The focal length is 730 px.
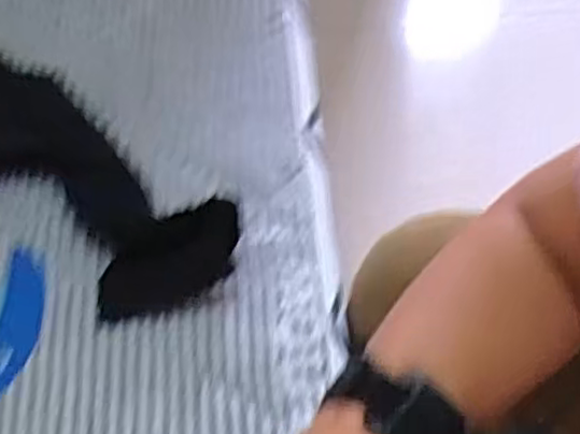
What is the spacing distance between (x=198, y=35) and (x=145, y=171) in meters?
0.145

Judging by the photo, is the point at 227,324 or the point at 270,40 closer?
the point at 227,324

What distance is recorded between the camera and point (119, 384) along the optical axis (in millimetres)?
411

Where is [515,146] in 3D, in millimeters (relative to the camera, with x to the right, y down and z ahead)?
(583, -179, 1892)

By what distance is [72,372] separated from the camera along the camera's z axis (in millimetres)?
416

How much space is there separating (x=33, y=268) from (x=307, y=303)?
0.173 metres

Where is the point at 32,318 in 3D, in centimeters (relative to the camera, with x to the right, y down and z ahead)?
(-15.0, 6.1, 43.9)

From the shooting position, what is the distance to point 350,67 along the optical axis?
164.9 centimetres

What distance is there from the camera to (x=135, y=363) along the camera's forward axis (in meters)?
0.419

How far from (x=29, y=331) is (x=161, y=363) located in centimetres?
8.1

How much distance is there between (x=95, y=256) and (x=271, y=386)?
139 mm

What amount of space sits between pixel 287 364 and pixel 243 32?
0.297m

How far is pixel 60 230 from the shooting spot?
1.566 feet

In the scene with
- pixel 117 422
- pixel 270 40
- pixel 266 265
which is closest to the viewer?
pixel 117 422

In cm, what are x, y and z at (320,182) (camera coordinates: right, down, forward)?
(2.1, -2.2, 49.3)

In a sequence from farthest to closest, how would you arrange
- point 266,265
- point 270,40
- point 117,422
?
point 270,40 → point 266,265 → point 117,422

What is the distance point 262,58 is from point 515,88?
1.273 meters

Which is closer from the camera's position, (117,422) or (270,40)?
(117,422)

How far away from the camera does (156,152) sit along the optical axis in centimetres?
50.9

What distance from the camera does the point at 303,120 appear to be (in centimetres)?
53.2

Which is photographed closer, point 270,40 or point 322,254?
point 322,254

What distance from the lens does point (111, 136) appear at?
1.700 feet

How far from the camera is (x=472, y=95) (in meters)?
1.775
